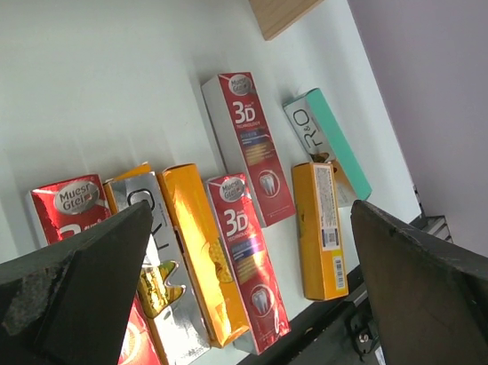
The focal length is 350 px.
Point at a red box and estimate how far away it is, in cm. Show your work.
Location: (236, 216)
Edge pixels: (234, 175), (264, 349)
Span in the image = sqrt((264 - 234)^2 + (349 - 175)^2) = 177 px
Real span: about 19.4 cm
Distance from the camera = focal length * real span / span in the image = 350 * 19.4 / 177 = 38.4 cm
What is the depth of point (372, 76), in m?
0.730
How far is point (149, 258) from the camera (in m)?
0.321
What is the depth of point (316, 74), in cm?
60.9
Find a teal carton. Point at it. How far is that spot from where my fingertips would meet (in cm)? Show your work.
Where the fingertips would meet: at (249, 209), depth: about 14.9 cm
Teal carton: at (308, 112), depth: about 50.8 cm
Forward = object depth - fingertip depth = 50.8 - 14.9 = 35.9 cm
Right of the fingertips: about 8.2 cm
Down from the fingertips: about -9.9 cm
Total distance = sqrt(forward^2 + right^2 + down^2) = sqrt(35.9^2 + 8.2^2 + (-9.9)^2) = 38.1 cm
